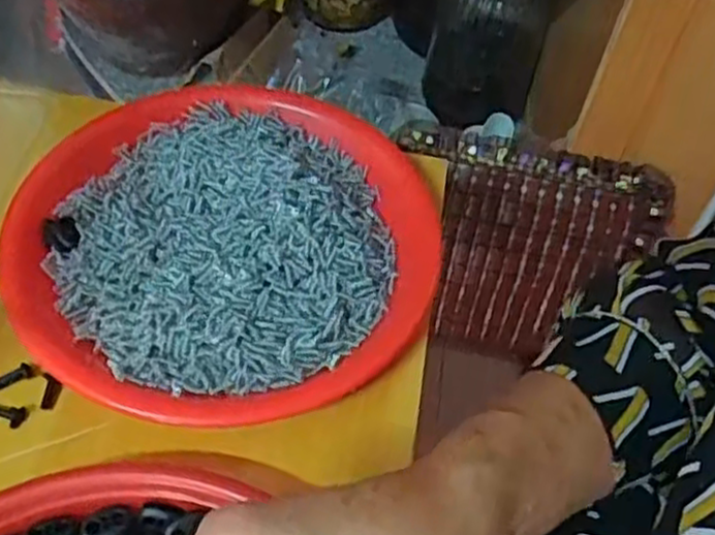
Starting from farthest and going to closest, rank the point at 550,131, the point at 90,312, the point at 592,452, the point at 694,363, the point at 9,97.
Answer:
the point at 550,131
the point at 9,97
the point at 90,312
the point at 694,363
the point at 592,452

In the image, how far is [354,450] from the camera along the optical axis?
1.232ft

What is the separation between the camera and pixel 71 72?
125.8cm

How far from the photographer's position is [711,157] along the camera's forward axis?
89.4 cm

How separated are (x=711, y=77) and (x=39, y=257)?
2.280 ft

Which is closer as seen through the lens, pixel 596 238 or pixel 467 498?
pixel 467 498

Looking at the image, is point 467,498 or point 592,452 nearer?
point 467,498

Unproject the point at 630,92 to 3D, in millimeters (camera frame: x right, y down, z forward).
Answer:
(288, -185, 796)

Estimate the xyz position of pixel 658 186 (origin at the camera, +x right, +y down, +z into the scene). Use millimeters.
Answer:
(331, -89, 831)

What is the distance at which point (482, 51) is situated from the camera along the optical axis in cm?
108.1

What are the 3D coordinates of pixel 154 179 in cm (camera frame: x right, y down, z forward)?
(-11.8, -5.1, 43.8)

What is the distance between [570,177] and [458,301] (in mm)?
205

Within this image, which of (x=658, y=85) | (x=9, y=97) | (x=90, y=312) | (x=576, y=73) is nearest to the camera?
(x=90, y=312)

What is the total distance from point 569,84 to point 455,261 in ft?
1.24

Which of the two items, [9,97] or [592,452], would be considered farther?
[9,97]

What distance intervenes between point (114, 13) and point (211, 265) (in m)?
0.75

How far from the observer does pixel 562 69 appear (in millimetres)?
1070

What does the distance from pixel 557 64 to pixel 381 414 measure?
0.81 metres

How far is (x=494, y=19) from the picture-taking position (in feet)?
3.51

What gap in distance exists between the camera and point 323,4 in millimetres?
1259

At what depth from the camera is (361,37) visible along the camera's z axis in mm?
1262

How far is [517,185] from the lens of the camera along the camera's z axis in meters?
0.84

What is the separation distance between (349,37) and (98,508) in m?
1.09
